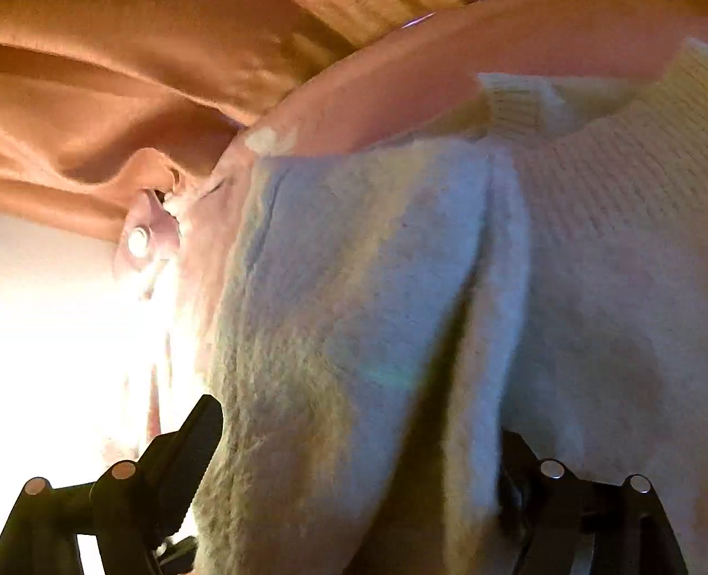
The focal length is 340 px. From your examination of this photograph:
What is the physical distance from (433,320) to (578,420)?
0.207 feet

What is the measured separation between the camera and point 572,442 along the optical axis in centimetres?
9.0

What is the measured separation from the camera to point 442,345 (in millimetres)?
107

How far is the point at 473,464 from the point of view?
3.31 inches

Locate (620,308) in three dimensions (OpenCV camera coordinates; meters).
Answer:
(0.091, 0.005, 0.091)

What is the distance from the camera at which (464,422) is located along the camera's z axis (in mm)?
92

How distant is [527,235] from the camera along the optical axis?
11.8cm

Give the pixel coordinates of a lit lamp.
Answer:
(139,240)

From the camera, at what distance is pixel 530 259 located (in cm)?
12.0

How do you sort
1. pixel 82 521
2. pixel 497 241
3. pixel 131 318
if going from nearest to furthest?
pixel 82 521
pixel 497 241
pixel 131 318

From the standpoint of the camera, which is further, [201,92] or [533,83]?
[201,92]

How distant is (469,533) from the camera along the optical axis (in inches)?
2.91

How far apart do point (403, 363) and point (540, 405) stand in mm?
53

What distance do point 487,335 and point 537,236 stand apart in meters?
0.049

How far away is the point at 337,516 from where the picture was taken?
86 millimetres

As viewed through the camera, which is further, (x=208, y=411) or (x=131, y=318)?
(x=131, y=318)

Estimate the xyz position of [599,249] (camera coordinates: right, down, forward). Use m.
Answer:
(0.089, -0.015, 0.101)

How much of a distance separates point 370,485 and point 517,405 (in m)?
0.058

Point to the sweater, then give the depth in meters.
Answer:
(418,354), 0.105 meters
